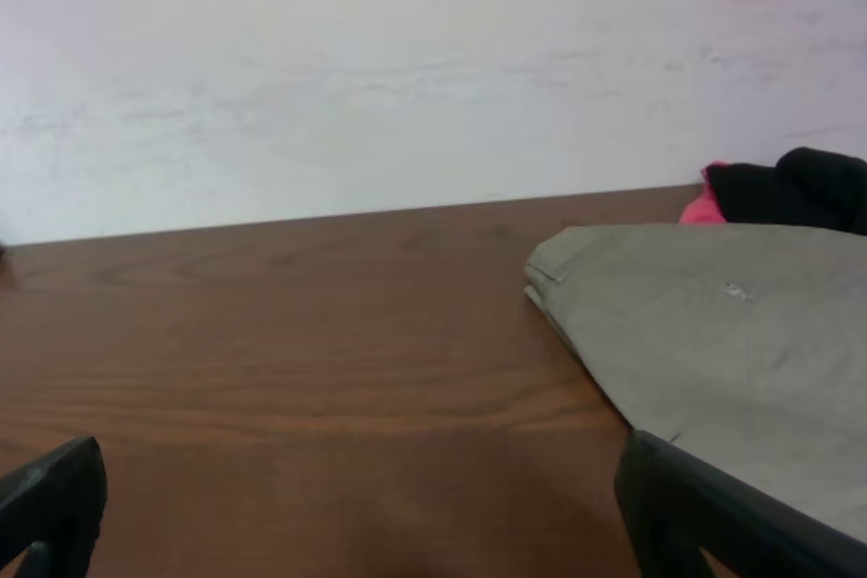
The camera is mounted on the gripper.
In order to align with the cloth at (x=712, y=318), should the arm translate left or right? Tell me briefly. My answer: right.
From the fingertips, how far forward (along the gripper axis) is the cloth at (x=712, y=318) in millimeters? Tell me briefly. 214 mm.
